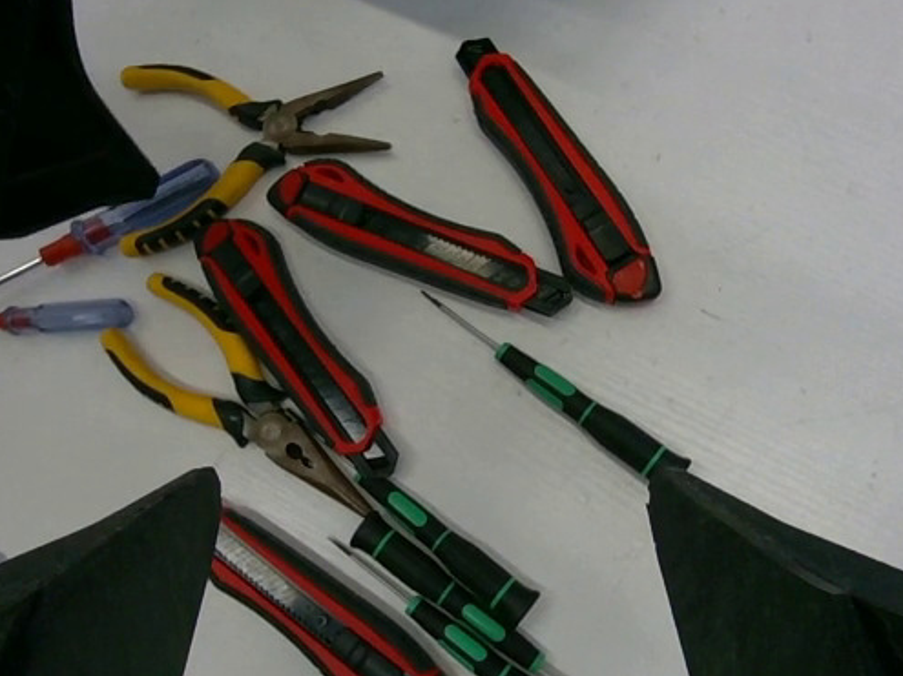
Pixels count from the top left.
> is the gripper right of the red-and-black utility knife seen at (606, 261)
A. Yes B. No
B
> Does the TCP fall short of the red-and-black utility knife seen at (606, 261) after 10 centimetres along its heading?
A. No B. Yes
B
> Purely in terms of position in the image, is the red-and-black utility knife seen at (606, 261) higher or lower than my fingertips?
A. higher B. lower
A
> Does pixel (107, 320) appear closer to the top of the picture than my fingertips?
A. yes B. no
A
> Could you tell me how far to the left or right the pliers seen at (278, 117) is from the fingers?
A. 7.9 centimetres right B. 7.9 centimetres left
B
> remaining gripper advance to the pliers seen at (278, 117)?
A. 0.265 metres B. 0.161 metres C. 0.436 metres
A
